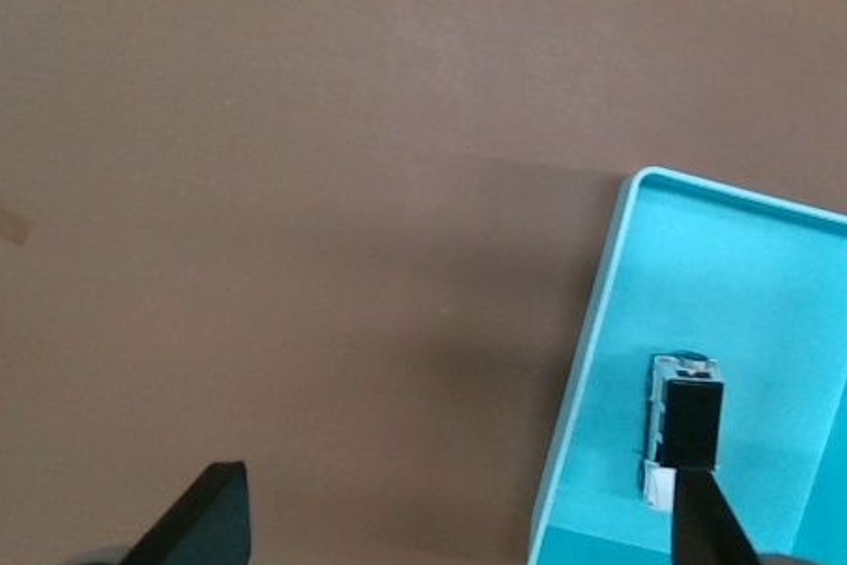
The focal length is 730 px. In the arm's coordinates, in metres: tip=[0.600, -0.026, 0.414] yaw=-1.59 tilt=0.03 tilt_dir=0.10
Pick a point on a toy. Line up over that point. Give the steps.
Toy: pixel (683, 425)
Going straight down, the gripper lands at: (499, 255)
Error right in the picture: about 0.134 m
Error up in the picture: about -0.122 m
Picture right, in the arm's axes = (cos(yaw), sin(yaw)) = (cos(-1.59), sin(-1.59)) = (-0.019, -1.000)
Picture up, in the arm's axes = (-sin(yaw), cos(yaw)) = (1.000, -0.019)
Move = error right * picture right + error up * picture up = 0.134 * (-0.019, -1.000) + (-0.122) * (1.000, -0.019) = (-0.125, -0.132) m
Target = tip + move = (0.600, -0.026) + (-0.125, -0.132) = (0.475, -0.158) m
Distance to move = sqrt((-0.125)^2 + (-0.132)^2) = 0.182 m
Lined up to begin with (within 0.02 m)? 0.182 >= 0.02, so no
